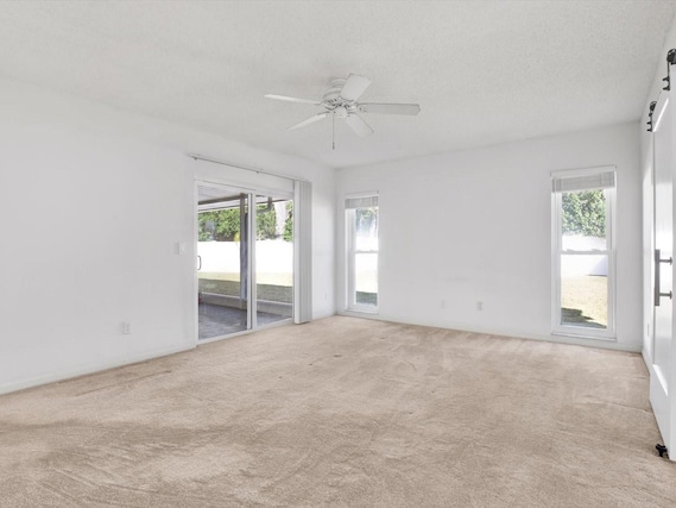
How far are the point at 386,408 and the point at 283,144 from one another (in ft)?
12.6

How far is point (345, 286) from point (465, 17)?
4969mm

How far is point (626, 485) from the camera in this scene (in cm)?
184

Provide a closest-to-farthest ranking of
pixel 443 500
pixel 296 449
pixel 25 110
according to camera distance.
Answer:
pixel 443 500
pixel 296 449
pixel 25 110

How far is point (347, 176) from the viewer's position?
6.72m

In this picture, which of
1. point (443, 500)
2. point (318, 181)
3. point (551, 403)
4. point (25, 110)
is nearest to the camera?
point (443, 500)

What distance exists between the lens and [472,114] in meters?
4.01

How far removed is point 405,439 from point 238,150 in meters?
4.23

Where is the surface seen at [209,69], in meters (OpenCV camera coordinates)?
(-1.04, -1.50, 3.09)

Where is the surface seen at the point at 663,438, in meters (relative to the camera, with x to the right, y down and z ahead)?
(1.97, 1.11, 2.19)

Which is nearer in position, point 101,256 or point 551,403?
point 551,403

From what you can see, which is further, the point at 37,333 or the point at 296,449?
the point at 37,333

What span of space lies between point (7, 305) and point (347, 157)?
176 inches

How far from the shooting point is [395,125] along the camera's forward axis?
4393mm

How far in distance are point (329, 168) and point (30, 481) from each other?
566 centimetres

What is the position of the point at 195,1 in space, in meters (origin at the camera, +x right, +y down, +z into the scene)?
(-0.85, -1.51, 2.26)

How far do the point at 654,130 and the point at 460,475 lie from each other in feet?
8.87

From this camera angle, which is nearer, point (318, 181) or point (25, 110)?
point (25, 110)

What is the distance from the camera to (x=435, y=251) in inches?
224

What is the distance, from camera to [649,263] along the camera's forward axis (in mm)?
3380

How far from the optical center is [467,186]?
17.7 ft

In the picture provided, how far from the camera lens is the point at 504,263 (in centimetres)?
508

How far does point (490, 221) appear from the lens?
5.21 m
